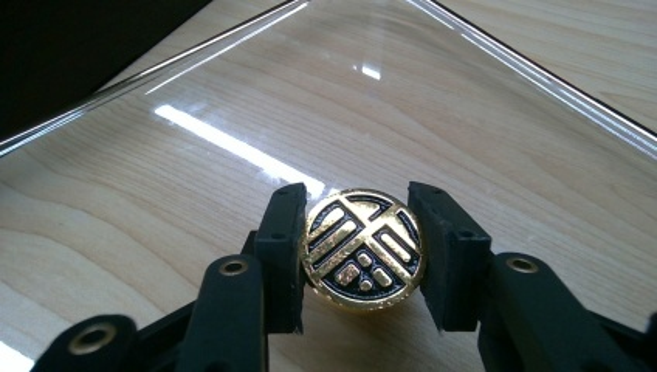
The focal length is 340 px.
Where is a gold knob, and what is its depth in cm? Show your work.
Position in the image: (361, 250)
Opposite edges: (362, 189), (362, 309)
Apparent span = 309 − 189 = 120 px
Actual span ≈ 2.8 cm
Depth = focal length × actual span ÷ apparent span = 340 × 2.8 ÷ 120 = 7.9 cm
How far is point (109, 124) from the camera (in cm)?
15.6
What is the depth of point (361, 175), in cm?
14.0
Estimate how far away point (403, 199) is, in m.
0.133
